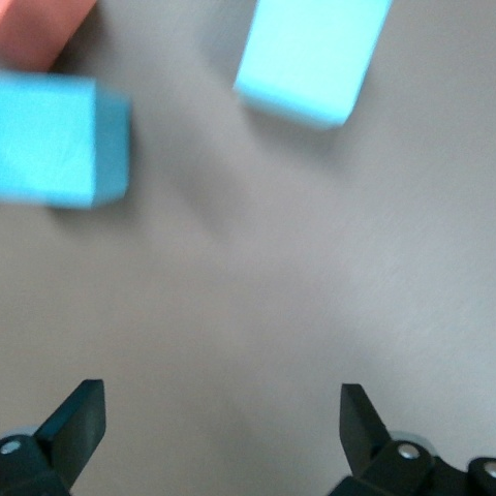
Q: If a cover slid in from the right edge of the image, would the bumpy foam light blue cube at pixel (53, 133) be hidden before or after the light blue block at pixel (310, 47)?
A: after
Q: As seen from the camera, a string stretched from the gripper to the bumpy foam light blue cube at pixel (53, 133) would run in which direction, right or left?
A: left
